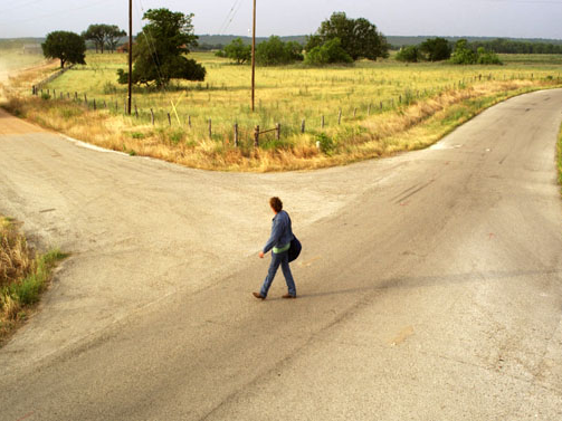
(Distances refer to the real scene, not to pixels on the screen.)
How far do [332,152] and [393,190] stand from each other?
16.7 feet

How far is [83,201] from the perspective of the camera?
15.7m

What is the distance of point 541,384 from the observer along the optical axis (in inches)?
254

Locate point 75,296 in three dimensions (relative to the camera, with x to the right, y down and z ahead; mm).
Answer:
(-3277, 1373, 9403)

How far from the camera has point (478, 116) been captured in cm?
3460

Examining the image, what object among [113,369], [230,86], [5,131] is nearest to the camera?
[113,369]

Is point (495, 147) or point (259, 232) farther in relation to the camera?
point (495, 147)

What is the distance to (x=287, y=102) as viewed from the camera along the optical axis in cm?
4187

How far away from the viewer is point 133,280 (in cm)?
1002

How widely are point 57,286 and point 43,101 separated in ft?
105

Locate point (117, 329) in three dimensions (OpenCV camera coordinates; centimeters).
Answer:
(-222, 163, 803)

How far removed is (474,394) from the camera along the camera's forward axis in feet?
20.5

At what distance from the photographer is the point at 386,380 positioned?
6520 millimetres

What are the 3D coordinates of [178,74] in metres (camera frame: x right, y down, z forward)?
(-8.67, -11.53, 49.60)

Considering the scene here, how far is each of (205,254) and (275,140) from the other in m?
10.7

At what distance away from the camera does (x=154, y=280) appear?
393 inches

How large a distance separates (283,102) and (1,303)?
34.3 m

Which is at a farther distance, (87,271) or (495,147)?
(495,147)

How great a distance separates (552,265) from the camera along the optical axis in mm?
10616

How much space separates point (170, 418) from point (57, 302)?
413cm

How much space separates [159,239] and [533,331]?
7595 millimetres

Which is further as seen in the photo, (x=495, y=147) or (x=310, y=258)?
(x=495, y=147)

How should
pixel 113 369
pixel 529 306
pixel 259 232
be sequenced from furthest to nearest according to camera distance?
pixel 259 232
pixel 529 306
pixel 113 369
